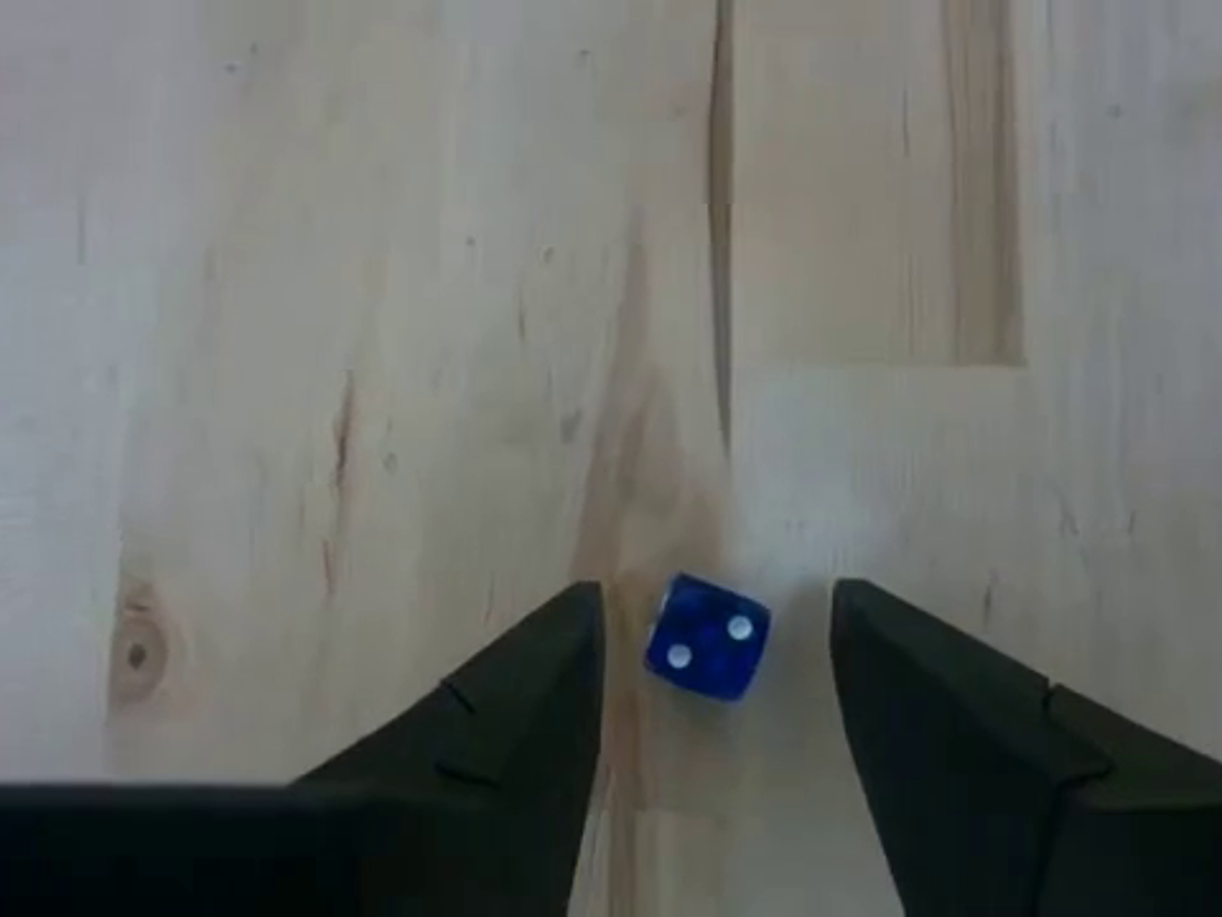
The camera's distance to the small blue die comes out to 11cm.
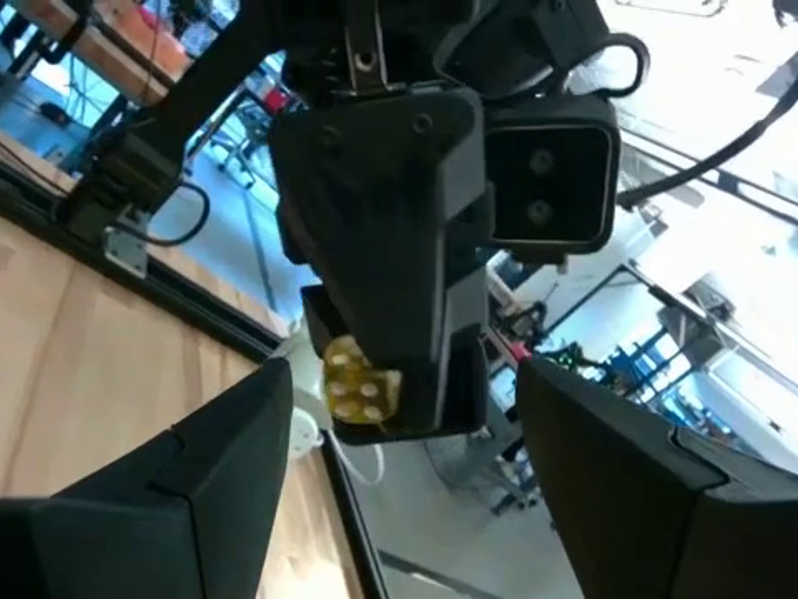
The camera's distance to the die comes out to 10cm.
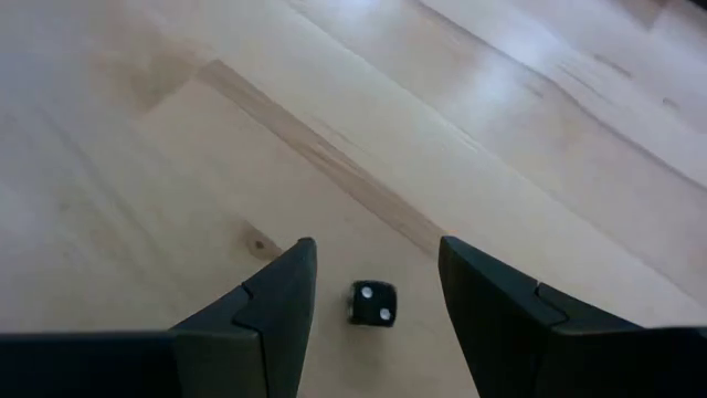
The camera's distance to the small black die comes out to 11cm.
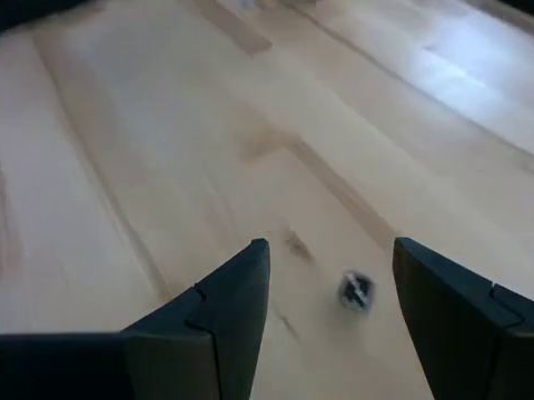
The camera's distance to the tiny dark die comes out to 18cm.
